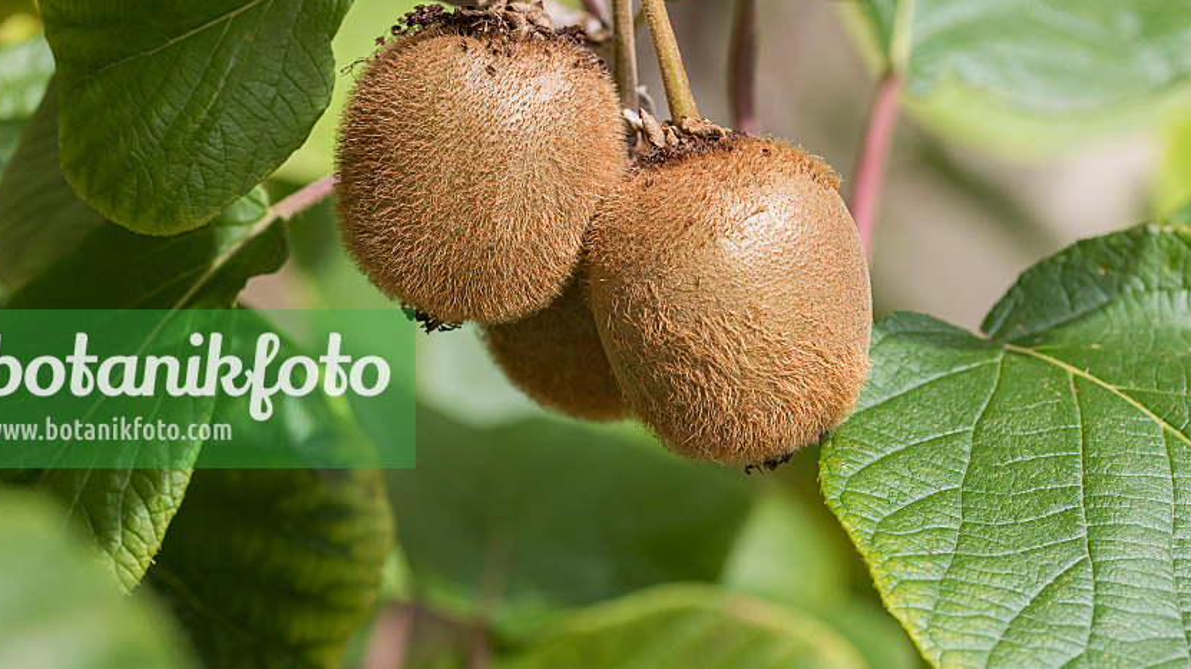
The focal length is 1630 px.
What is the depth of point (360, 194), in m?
0.291
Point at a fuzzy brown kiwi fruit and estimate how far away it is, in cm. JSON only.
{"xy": [733, 298], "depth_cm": 28.0}
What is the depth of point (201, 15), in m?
0.308
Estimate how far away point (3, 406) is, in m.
0.336
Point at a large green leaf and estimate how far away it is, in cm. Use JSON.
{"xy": [141, 285], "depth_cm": 34.3}
